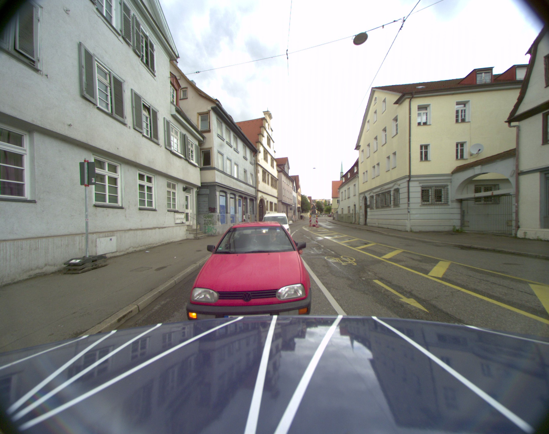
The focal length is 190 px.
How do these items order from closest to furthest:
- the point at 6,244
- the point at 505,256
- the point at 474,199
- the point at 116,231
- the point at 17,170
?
the point at 6,244, the point at 17,170, the point at 116,231, the point at 505,256, the point at 474,199

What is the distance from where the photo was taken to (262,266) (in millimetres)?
3007

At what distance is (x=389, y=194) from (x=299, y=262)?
19.0 m

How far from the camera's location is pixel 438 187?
1534 cm

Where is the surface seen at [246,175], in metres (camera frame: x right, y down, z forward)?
(-3.25, -4.73, 21.14)

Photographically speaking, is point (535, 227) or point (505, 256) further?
point (535, 227)

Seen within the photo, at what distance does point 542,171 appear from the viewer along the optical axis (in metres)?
9.44

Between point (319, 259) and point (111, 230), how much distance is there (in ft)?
24.7

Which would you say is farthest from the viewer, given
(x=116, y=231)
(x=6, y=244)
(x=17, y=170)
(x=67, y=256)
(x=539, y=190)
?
(x=539, y=190)

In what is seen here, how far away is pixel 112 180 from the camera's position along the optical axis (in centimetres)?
693

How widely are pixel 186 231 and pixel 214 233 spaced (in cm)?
239

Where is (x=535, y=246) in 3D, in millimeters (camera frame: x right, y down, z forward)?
(11931, 1240, 8852)

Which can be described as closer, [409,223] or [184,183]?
[184,183]

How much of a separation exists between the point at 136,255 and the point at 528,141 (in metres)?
19.7

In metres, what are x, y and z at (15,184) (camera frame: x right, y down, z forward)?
(-6.13, -0.83, 4.55)

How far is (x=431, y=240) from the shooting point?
1198 centimetres

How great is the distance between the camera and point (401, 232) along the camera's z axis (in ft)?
52.4

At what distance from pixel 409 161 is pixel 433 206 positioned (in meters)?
3.98

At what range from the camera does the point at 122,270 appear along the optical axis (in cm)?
575

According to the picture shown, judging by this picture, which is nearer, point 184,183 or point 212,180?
point 184,183

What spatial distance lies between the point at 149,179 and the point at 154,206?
48.6 inches

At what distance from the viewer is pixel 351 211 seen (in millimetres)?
32241

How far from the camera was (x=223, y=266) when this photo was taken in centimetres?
304
